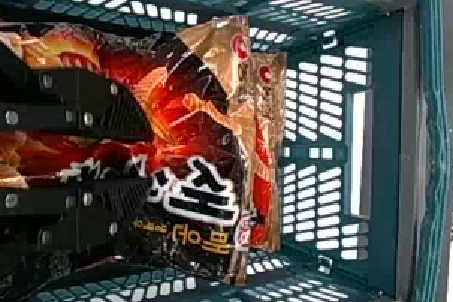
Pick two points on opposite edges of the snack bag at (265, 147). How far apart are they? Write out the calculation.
Real size ≈ 16.3 cm
Edge pixels: (262, 247), (269, 54)
Apparent size = sqrt((269 - 262)^2 + (247 - 54)^2) = 193 px
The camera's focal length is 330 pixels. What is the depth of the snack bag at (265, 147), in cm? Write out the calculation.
Depth = focal length * real size / apparent size = 330 * 16.3 / 193 = 27.9 cm
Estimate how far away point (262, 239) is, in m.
0.270
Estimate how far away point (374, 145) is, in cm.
21.4
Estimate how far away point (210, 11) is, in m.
0.205
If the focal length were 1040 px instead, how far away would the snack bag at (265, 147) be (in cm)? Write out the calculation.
Depth = focal length * real size / apparent size = 1040 * 16.3 / 193 = 87.8 cm
